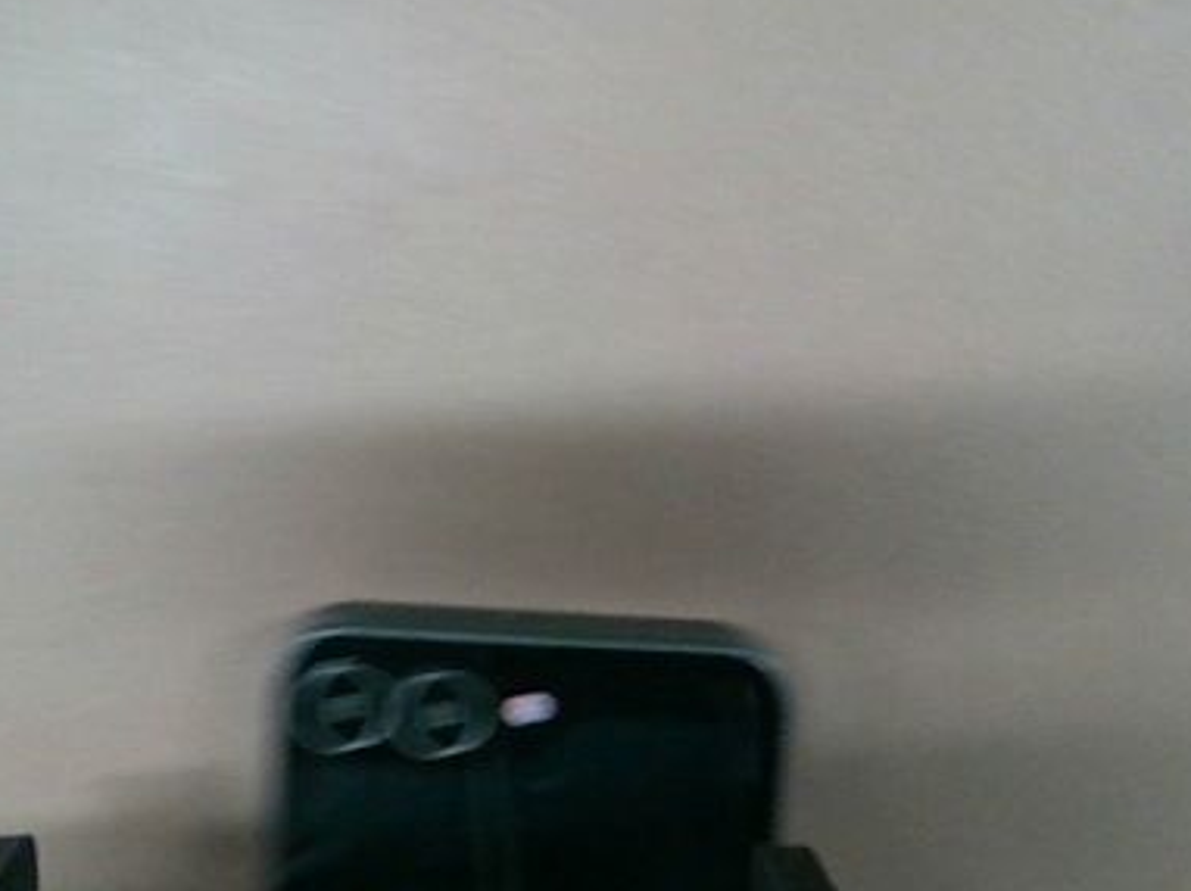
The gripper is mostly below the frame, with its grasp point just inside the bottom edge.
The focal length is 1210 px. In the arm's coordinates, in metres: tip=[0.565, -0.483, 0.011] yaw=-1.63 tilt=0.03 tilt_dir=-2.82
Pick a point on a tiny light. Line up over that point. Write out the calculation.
Tiny light: at (531, 711)
Going straight down, the gripper lands at: (398, 868)
Gap right in the image ≈ 0.018 m
Gap up in the image ≈ 0.021 m
Image right, in the arm's axes = (cos(yaw), sin(yaw)) = (cos(-1.63), sin(-1.63)) = (-0.059, -0.998)
Image up, in the arm's axes = (-sin(yaw), cos(yaw)) = (0.998, -0.059)
Move = gap right * image right + gap up * image up = 0.018 * (-0.059, -0.998) + 0.021 * (0.998, -0.059) = (0.020, -0.019) m
Goal = tip + move = (0.565, -0.483) + (0.020, -0.019) = (0.585, -0.502) m
Length of the move = sqrt(0.020^2 + (-0.019)^2) = 0.028 m
Lined up already (within 0.02 m)? 0.028 >= 0.02, so no
